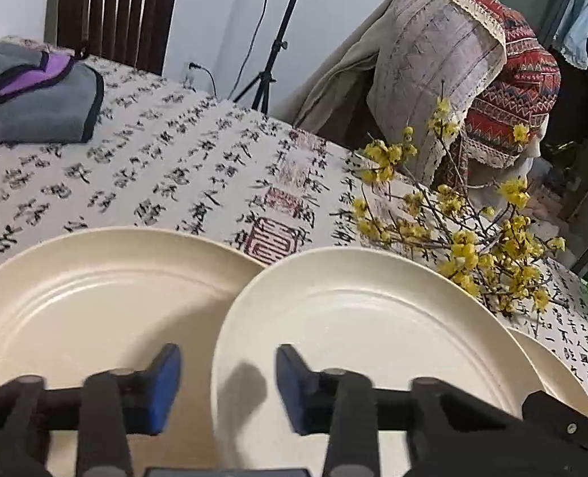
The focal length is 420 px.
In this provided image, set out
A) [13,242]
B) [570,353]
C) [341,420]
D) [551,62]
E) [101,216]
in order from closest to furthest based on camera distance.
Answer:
1. [341,420]
2. [13,242]
3. [101,216]
4. [570,353]
5. [551,62]

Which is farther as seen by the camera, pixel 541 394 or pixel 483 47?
pixel 483 47

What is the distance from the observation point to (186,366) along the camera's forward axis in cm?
20.0

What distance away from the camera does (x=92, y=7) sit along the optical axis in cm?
58.4

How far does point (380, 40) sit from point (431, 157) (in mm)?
335

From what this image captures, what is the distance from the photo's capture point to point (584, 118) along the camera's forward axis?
313.7 cm

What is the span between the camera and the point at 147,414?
0.299ft

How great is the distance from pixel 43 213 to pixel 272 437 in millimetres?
206

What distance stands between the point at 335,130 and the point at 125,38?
1.895 ft

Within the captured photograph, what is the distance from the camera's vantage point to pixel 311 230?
1.136 ft

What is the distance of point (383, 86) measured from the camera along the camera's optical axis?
2.987 ft

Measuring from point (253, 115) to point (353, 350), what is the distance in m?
0.35

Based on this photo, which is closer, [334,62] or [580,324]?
[580,324]

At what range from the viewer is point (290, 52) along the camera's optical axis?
5.026ft

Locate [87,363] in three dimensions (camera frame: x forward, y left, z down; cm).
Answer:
(17.8, 9.7, 6.0)

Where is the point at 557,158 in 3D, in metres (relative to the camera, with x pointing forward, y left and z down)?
(3.447, -2.553, -0.764)

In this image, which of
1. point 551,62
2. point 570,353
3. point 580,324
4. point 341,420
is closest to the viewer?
point 341,420

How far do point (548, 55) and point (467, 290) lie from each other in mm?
947

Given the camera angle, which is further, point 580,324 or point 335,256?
point 580,324

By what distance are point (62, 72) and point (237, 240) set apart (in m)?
0.27

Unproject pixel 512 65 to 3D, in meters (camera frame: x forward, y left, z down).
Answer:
(0.802, -0.503, -0.382)

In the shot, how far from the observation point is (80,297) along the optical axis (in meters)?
0.20

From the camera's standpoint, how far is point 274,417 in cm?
15.9
